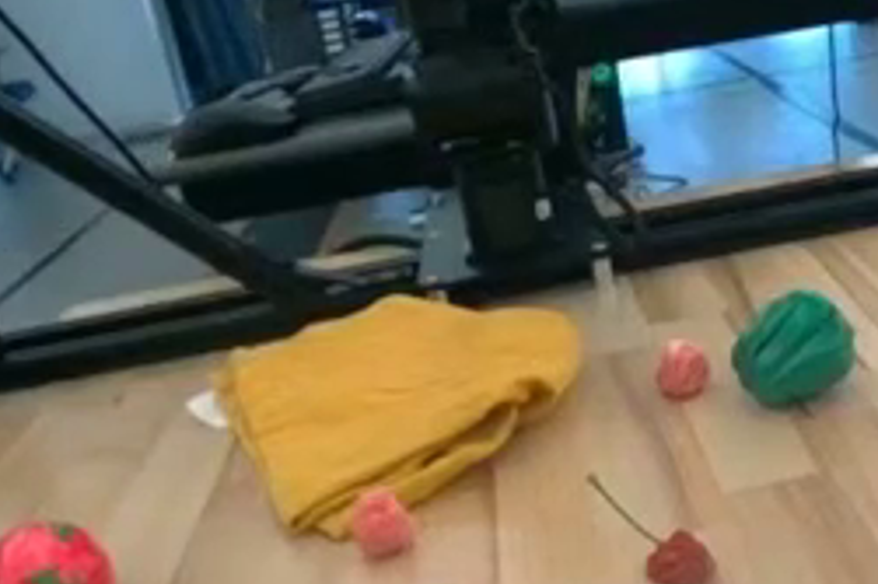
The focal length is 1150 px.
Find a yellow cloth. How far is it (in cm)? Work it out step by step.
Location: (376, 400)
Edges: (257, 461), (560, 317)
Size in pixels = √((560 - 257)² + (461 - 317)²) = 335 px
Actual size ≈ 16.6 cm
Depth = focal length · actual size / size in pixels = 1150 · 16.6 / 335 = 57.0 cm
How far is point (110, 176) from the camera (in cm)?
70.8
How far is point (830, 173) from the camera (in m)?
0.814
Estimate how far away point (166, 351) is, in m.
0.737
